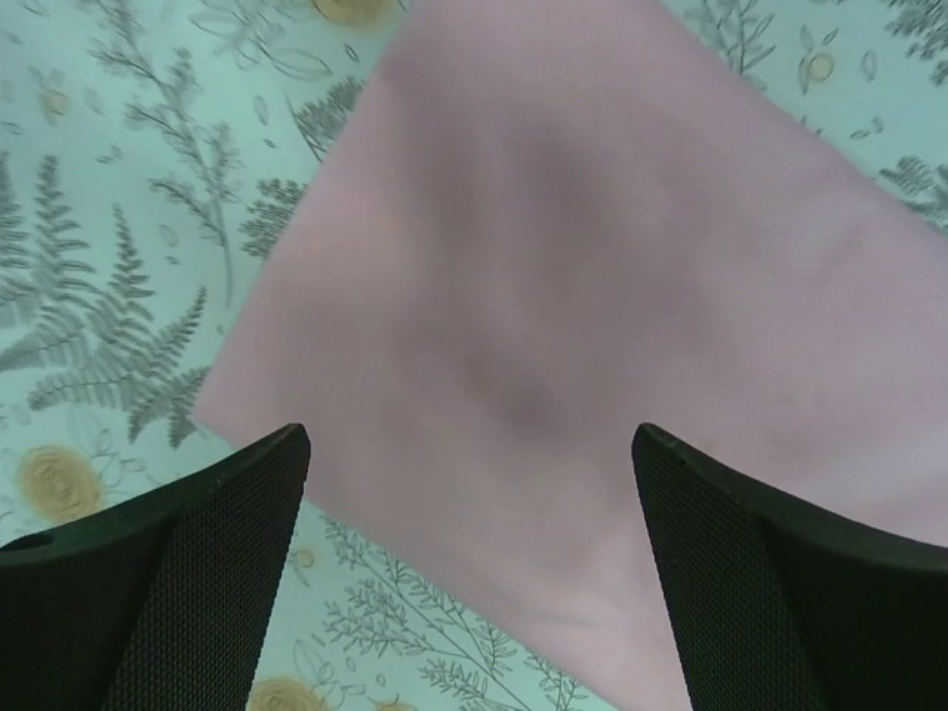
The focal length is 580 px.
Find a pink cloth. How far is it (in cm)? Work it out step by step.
Pixel: (560, 237)
Edges: (333, 151), (902, 532)
Apparent size = √((902 - 333)² + (532 - 151)²) = 685 px
Actual size ≈ 25.2 cm
Distance from the camera = focal length · actual size / apparent size = 580 · 25.2 / 685 = 21.3 cm
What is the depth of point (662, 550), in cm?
12.7
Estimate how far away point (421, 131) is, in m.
0.196
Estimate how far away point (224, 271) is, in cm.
21.8
